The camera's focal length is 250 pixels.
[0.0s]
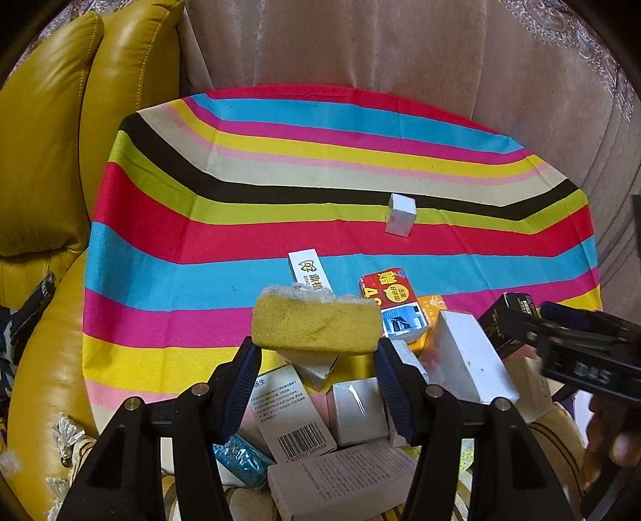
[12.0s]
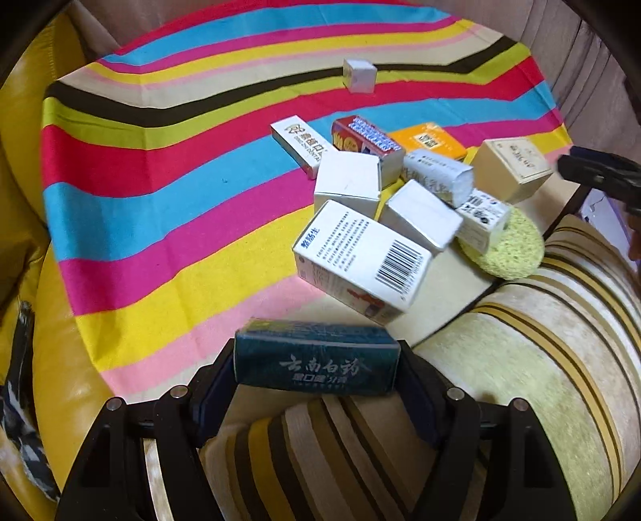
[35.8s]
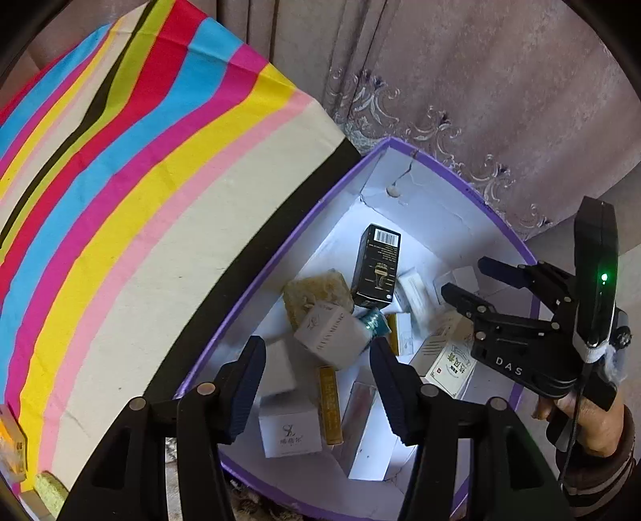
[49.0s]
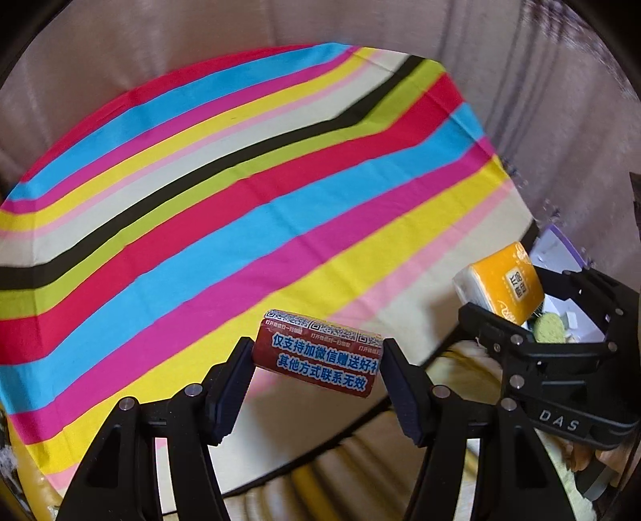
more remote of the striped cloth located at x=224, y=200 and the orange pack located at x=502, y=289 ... The striped cloth
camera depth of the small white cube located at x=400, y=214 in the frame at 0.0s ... 291 millimetres
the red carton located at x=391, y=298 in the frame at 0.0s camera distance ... 180 millimetres
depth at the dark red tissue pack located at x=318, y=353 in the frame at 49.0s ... 105 millimetres
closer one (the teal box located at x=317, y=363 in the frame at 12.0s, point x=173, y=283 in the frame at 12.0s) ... The teal box located at x=317, y=363 in the frame at 12.0s
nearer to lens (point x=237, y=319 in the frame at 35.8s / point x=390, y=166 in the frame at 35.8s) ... Point x=237, y=319 in the frame at 35.8s
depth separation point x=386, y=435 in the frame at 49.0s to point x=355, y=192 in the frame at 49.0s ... 156 millimetres
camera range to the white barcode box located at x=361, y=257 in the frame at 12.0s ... 120 millimetres
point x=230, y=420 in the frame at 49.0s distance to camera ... 73 millimetres
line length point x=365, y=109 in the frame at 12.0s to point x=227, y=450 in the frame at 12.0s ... 325 millimetres
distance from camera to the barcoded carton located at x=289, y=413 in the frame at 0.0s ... 134 millimetres
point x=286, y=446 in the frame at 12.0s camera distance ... 85 millimetres
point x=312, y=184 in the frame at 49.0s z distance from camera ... 296 millimetres
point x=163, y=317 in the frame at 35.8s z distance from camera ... 138 millimetres
